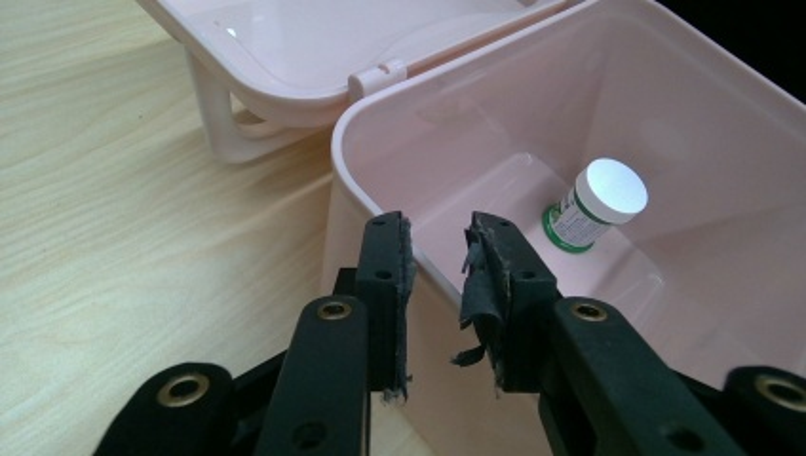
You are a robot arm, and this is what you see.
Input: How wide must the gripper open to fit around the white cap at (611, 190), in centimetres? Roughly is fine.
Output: Approximately 4 cm.
